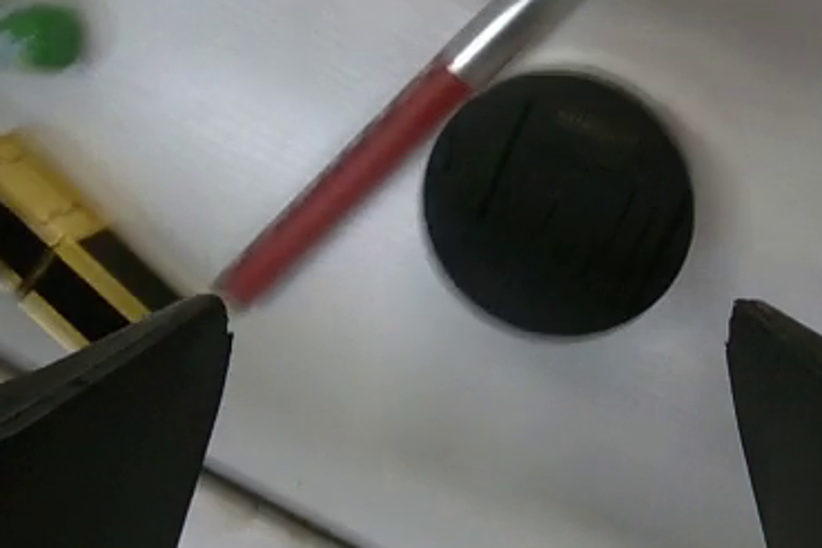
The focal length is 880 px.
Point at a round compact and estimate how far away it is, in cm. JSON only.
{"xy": [558, 197], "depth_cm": 19.3}
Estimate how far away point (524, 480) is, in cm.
24.2
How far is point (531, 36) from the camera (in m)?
0.21
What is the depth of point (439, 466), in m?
0.25
